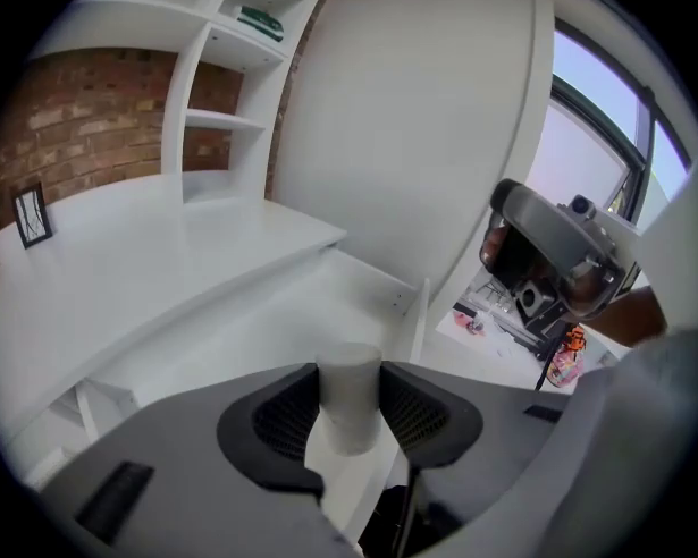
measured depth of the spot at pixel (212,182):
54.3 cm.
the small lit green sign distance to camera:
Not in this picture.
small white cylinder pixel:
(350,408)
the open white desk drawer seen at (258,327) depth:
27.6 cm.
